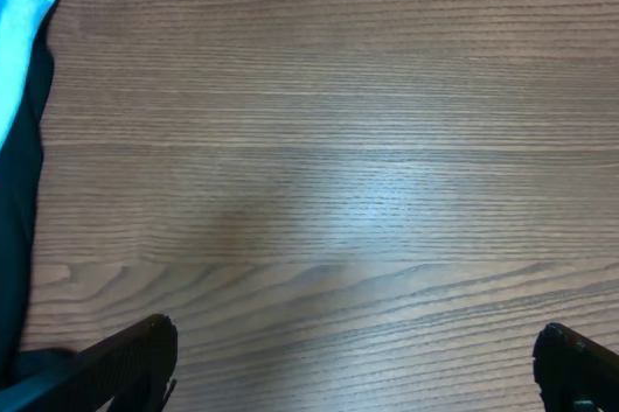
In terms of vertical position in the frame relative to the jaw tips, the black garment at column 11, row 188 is further up.
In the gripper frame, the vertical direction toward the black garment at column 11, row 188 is down.
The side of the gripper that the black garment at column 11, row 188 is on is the left.
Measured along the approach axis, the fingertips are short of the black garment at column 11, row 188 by 0.166m.
